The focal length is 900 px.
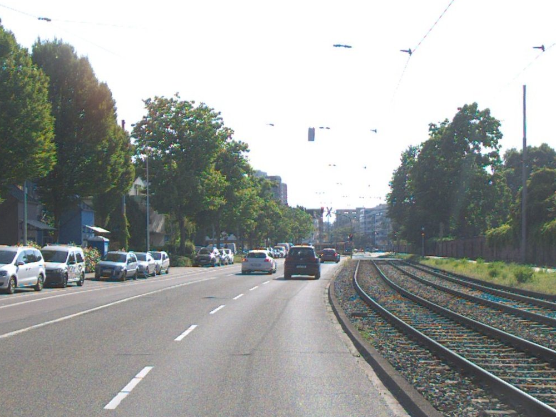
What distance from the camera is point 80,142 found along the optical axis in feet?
177

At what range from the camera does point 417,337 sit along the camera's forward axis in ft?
49.5

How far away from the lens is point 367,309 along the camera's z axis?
22.4 meters

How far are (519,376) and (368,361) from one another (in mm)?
2149

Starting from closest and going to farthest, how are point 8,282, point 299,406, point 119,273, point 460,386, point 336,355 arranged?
point 299,406 < point 460,386 < point 336,355 < point 8,282 < point 119,273

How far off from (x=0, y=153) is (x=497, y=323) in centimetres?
3107

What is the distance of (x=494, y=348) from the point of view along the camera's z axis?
46.1ft

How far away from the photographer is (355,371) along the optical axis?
11046 millimetres

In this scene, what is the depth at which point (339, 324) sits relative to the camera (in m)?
18.0

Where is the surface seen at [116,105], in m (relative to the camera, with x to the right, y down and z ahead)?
(-9.98, -6.06, 55.64)

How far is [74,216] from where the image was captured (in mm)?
60656

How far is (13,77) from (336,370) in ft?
122

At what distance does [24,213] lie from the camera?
4511 cm

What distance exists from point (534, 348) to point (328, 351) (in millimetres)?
3208

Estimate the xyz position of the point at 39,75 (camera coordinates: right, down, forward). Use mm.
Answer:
(-12016, -6364, 45284)

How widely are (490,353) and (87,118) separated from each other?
43.6 meters

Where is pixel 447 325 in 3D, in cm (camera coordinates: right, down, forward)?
(351, 231, 1851)

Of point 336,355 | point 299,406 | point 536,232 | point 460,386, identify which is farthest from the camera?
point 536,232

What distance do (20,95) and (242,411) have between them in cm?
3870

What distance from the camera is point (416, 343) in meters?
14.5

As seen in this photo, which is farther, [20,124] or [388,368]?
[20,124]

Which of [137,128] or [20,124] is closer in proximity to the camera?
[20,124]

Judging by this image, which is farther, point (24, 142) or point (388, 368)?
point (24, 142)
